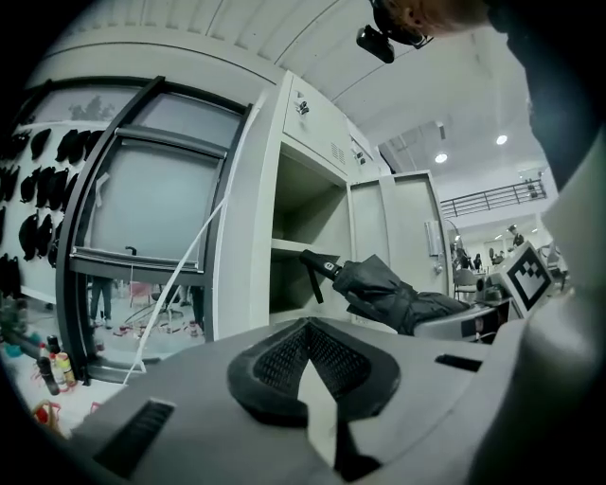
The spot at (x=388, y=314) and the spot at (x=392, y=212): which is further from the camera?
The spot at (x=392, y=212)

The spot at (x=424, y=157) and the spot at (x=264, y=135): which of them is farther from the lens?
The spot at (x=424, y=157)

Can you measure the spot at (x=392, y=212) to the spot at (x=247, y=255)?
14.4 in

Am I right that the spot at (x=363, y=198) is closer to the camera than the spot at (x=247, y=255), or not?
No

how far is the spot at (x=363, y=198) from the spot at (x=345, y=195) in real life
2.5 in

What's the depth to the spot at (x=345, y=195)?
17.4 in

